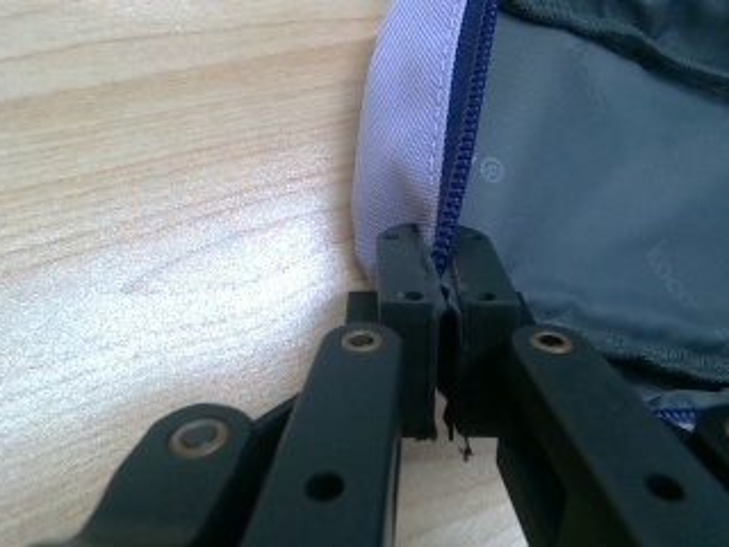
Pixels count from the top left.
<question>Tell me the distance from the viewpoint to the point at 445,192. Measure in inches. Tell me briefly.</question>
<answer>Looks like 3.8 in.</answer>
<question>What's the distance to the point at 331,135 from the camera position? Measure in inches. Tell me briefly.</question>
<answer>Somewhere near 5.1 in.</answer>
<question>Who's farther from the camera here, the point at 349,128 or the point at 326,395? Answer in a sentence.</question>
<answer>The point at 349,128 sits farther back.</answer>
<question>What's the 3D distance the point at 331,135 to the point at 445,192? Measure in inches. Tell me briefly.</question>
<answer>About 1.8 in.</answer>
<question>What is the distance between the camera and the point at 87,311? Measure in inches. Tell me briefly.</question>
<answer>Estimated at 3.9 in.</answer>
<question>How far back from the lens is the point at 306,169? Measure in inches. Tell me briefly.</question>
<answer>4.9 in from the camera.</answer>
